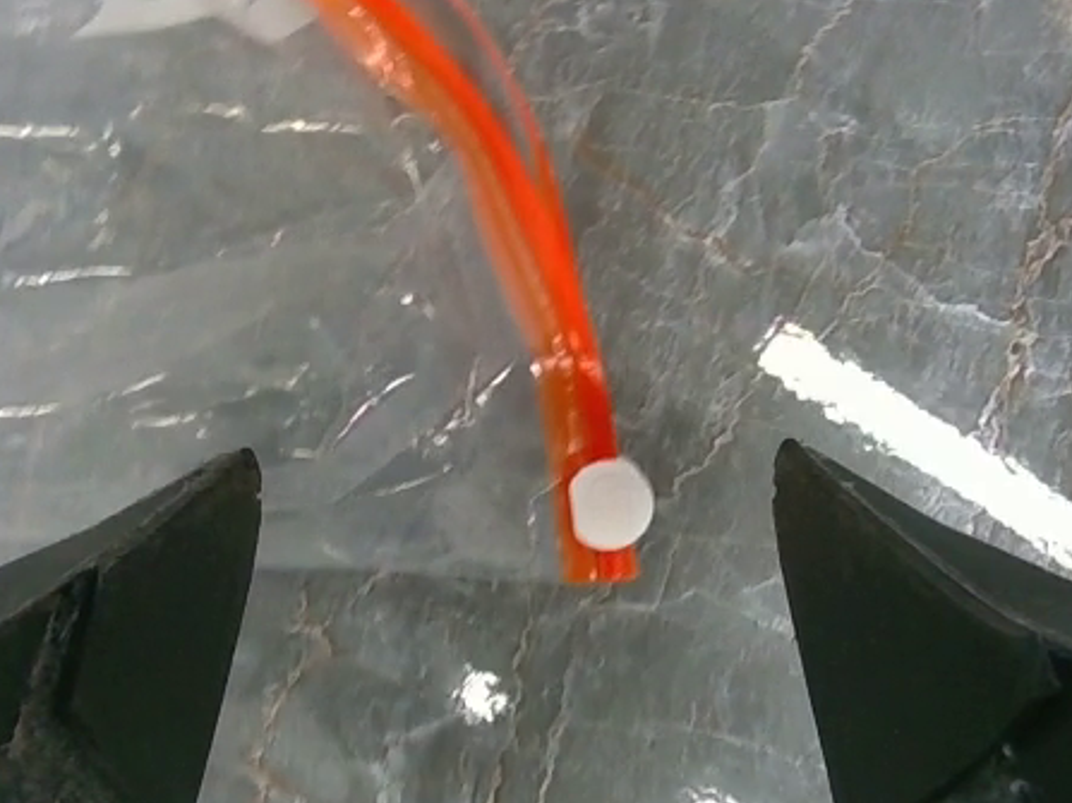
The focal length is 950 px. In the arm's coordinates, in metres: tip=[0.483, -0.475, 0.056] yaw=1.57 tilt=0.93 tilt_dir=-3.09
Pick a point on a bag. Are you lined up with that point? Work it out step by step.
Bag: at (56, 281)
Where the gripper would land, going straight down: (530, 460)
Error right in the image ~ -0.096 m
Error up in the image ~ 0.036 m
Image right, in the arm's axes = (cos(yaw), sin(yaw)) = (cos(1.57), sin(1.57)) = (0.001, 1.000)
Image up, in the arm's axes = (-sin(yaw), cos(yaw)) = (-1.000, 0.001)
Move = error right * image right + error up * image up = -0.096 * (0.001, 1.000) + 0.036 * (-1.000, 0.001) = (-0.036, -0.096) m
Goal = tip + move = (0.483, -0.475) + (-0.036, -0.096) = (0.447, -0.571) m
Distance to move = sqrt((-0.036)**2 + (-0.096)**2) = 0.103 m
Lined up (within 0.02 m)? 0.103 >= 0.02, so no
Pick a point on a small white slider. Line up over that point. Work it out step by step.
Small white slider: at (607, 497)
Where the gripper would land, going straight down: (530, 460)
Error right in the image ~ 0.015 m
Error up in the image ~ -0.006 m
Image right, in the arm's axes = (cos(yaw), sin(yaw)) = (cos(1.57), sin(1.57)) = (0.001, 1.000)
Image up, in the arm's axes = (-sin(yaw), cos(yaw)) = (-1.000, 0.001)
Move = error right * image right + error up * image up = 0.015 * (0.001, 1.000) + (-0.006) * (-1.000, 0.001) = (0.006, 0.015) m
Goal = tip + move = (0.483, -0.475) + (0.006, 0.015) = (0.489, -0.460) m
Distance to move = sqrt(0.006**2 + 0.015**2) = 0.016 m
Already lined up (within 0.02 m)? 0.016 < 0.02, so yes
